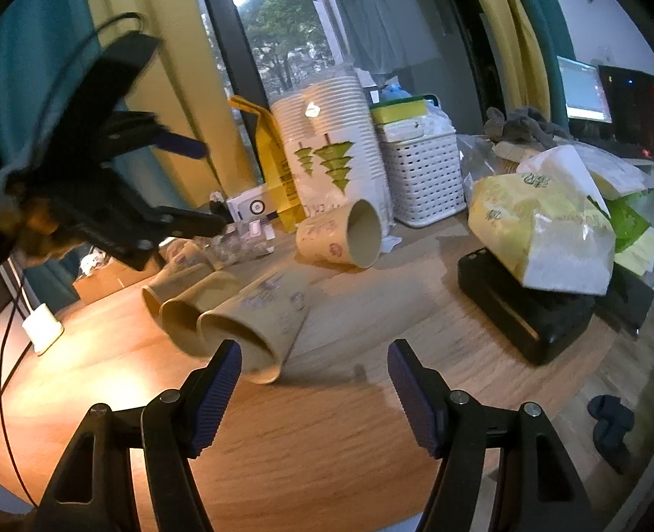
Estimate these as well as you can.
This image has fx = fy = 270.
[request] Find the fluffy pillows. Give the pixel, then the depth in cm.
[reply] I don't see any fluffy pillows in this image.
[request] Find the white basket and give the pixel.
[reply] 423,182
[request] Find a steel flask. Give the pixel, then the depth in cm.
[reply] I don't see the steel flask anywhere in the frame.
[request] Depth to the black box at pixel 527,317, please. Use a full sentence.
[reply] The black box at pixel 527,317 has a depth from the camera of 13.4cm.
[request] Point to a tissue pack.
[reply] 537,229
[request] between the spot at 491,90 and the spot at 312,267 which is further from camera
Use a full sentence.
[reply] From the camera's viewpoint, the farther of the spot at 491,90 and the spot at 312,267 is the spot at 491,90.
